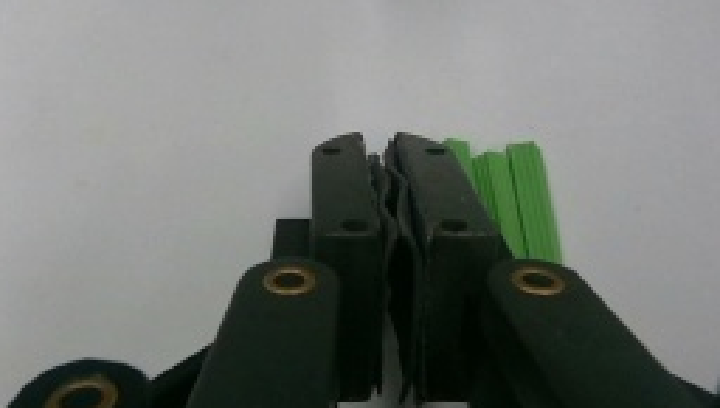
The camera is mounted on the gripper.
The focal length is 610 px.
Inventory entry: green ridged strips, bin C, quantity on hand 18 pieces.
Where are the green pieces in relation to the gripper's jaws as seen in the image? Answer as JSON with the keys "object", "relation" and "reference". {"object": "green pieces", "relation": "next to, on the right side of", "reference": "gripper's jaws"}
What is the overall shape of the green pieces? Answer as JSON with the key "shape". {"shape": "long and narrow with straight edges"}
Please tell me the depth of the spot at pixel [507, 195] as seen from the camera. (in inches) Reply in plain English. 4.3 inches from the camera.
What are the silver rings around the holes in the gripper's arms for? The rings around those holes are brass or gold-coloured, not silver, and they appear to line the pivot holes.
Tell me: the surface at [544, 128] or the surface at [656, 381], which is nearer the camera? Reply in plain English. The surface at [656, 381], it seems.
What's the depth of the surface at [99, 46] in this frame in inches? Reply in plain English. Estimated at 5.2 inches.
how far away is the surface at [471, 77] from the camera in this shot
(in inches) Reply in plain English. About 5.0 inches.
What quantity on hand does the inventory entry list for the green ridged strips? The entry lists 18 pieces on hand.
